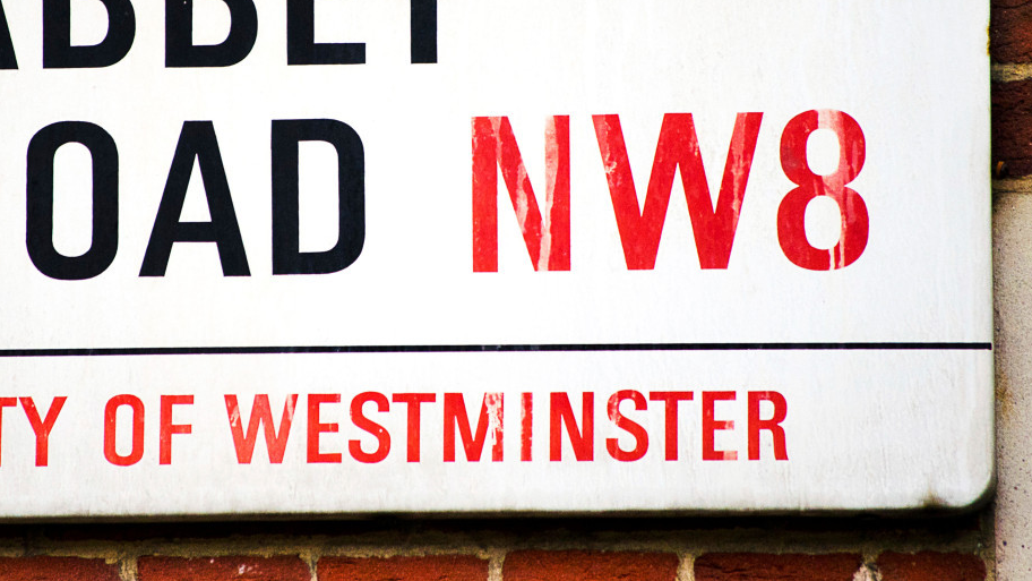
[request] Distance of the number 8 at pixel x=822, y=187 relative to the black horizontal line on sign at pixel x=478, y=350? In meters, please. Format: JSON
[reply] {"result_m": 0.241}
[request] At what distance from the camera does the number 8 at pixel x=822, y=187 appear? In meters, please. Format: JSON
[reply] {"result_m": 0.744}
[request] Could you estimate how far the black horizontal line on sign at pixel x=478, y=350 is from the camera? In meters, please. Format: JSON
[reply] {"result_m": 0.736}
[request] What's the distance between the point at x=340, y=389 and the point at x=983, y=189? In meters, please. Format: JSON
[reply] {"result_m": 0.425}
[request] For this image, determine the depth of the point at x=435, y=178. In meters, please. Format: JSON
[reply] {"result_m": 0.744}
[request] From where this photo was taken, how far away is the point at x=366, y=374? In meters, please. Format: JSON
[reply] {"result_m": 0.735}
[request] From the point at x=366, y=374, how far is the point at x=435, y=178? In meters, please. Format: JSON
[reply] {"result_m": 0.130}
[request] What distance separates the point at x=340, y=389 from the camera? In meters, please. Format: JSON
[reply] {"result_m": 0.735}
